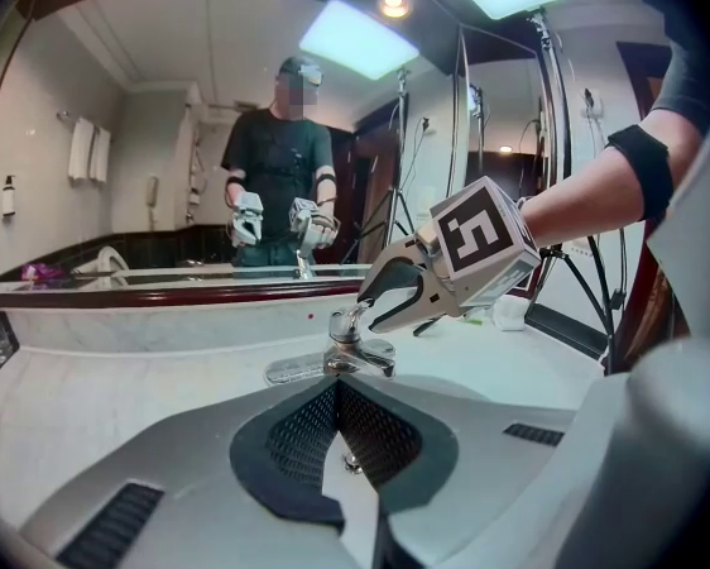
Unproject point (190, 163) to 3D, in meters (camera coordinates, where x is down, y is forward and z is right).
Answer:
(-1.106, 1.172, -1.478)

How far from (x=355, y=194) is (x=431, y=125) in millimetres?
1018

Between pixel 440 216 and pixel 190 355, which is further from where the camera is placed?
pixel 190 355

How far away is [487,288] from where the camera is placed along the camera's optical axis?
12.7 cm

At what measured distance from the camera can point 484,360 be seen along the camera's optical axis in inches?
16.04

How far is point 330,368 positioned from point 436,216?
0.262 m

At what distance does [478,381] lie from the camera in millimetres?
341

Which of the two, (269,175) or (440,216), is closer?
(440,216)

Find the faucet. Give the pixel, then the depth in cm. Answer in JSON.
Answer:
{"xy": [348, 347], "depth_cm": 29.9}

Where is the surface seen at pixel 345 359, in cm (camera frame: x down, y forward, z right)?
(11.6, 28.1, -1.3)

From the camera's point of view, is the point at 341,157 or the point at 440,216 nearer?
the point at 440,216

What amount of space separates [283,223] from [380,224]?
1.456ft

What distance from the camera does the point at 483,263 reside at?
0.407ft

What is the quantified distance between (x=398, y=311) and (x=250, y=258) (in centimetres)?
76.1

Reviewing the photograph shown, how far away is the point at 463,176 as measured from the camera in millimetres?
787

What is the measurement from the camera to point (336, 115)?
4.692 feet

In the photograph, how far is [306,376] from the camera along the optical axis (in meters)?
0.295

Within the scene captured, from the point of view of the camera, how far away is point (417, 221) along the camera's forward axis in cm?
99.7
